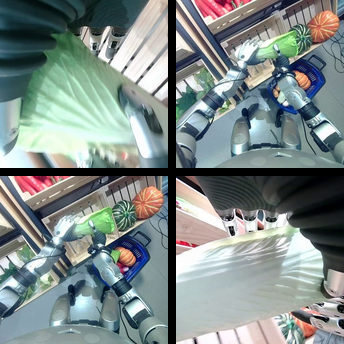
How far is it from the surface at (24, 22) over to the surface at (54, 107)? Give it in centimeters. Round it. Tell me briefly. About 6 centimeters.
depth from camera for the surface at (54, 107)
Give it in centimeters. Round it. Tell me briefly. Estimated at 9 centimeters.
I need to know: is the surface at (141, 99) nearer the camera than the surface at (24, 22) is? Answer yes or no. no
